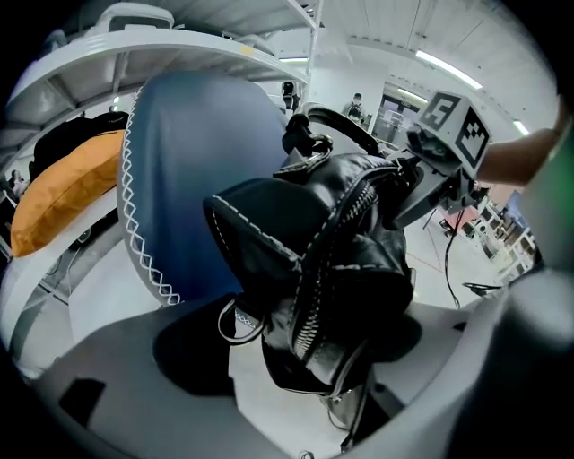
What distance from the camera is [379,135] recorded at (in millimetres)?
3490

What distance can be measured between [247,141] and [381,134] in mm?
5527

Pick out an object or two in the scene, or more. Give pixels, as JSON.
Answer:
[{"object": "bag", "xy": [341, 260]}]

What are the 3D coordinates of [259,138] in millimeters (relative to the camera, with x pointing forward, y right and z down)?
(218, -54, -168)

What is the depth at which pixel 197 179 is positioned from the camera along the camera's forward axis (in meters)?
0.121

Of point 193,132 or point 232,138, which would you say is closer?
point 193,132

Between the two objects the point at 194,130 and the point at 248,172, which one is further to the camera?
the point at 248,172

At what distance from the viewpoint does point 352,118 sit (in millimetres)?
2640

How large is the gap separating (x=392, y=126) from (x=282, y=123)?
19.284ft

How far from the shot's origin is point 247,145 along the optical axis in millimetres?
192

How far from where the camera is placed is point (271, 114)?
23.9 cm

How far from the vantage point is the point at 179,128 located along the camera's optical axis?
93mm

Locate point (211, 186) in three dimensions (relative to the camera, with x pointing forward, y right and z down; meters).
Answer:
(0.137, -0.088, -0.048)

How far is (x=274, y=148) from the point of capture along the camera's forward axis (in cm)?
26.1

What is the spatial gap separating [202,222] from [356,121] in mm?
4152

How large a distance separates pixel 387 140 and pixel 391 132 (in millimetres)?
394

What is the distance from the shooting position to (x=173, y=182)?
98 millimetres

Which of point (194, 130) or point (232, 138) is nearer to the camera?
point (194, 130)
